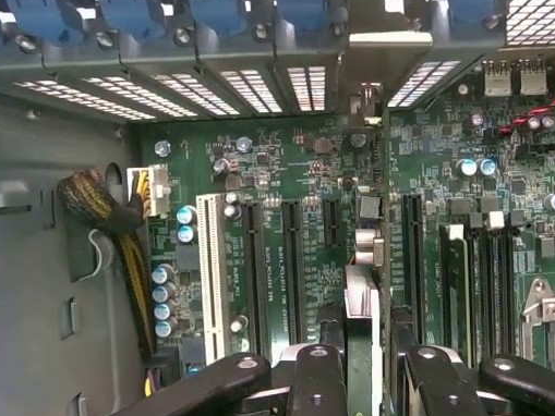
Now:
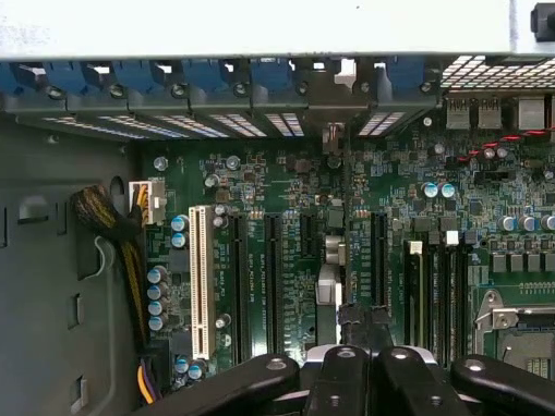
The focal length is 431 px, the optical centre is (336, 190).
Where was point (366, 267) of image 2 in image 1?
[398, 257]
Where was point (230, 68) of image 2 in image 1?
[248, 5]
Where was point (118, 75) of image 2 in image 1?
[106, 16]
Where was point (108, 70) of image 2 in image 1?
[94, 13]
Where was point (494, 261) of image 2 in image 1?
[542, 245]
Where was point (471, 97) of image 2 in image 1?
[514, 58]
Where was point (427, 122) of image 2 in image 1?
[463, 90]
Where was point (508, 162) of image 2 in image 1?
[553, 134]
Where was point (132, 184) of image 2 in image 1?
[131, 171]
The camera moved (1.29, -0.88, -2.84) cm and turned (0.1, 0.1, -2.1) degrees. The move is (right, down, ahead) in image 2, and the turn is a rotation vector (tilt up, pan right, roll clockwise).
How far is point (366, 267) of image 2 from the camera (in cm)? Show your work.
Same point in image 1: (398, 257)
Lens distortion: small
With the camera's turn undone = (398, 257) rotated by (-0.1, -0.1, 2.1) degrees = (395, 260)
Parallax in x = 395 − 366 = 29 px
Pixels from centre = 395 − 336 = 59 px
Depth = (focal length × move right − pixels from centre × move ahead) ÷ parallax = (431 × 1.29 − 59 × (-2.84)) ÷ 29 = (555.99 − (-167.56)) ÷ 29 = 723.55 ÷ 29 = 24.9 cm
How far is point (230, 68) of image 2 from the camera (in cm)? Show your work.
Same point in image 1: (248, 5)
Lens distortion: small
With the camera's turn undone = (248, 5) rotated by (-0.1, -0.1, 2.1) degrees = (254, 3)
Parallax in y = 3 − 68 = -65 px
Pixels from centre = 3 − 190 = -187 px
Depth = (focal length × move down − pixels from centre × move ahead) ÷ parallax = (431 × (-0.88) − (-187) × (-2.84)) ÷ (-65) = (-379.28 − 531.08) ÷ (-65) = -910.36 ÷ (-65) = 14.0 cm
